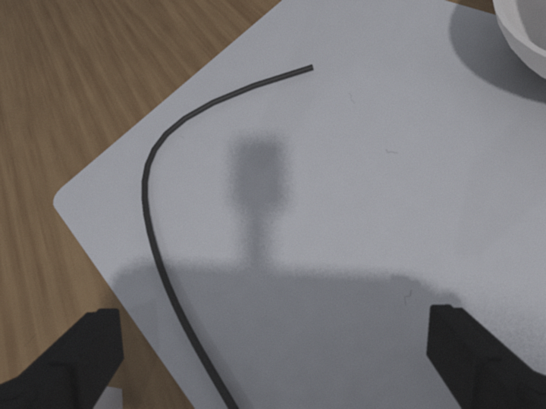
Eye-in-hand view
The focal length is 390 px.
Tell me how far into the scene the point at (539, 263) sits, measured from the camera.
Around 16.7 cm.
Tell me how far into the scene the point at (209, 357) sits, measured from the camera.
Around 18.4 cm.
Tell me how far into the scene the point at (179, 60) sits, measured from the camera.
Around 31.0 cm.
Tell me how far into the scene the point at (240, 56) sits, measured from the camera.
Around 29.0 cm.
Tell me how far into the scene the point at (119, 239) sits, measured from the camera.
Around 23.3 cm.
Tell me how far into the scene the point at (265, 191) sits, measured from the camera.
Around 22.3 cm.
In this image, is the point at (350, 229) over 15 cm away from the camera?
Yes.
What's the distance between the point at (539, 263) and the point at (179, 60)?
Around 27.5 cm.
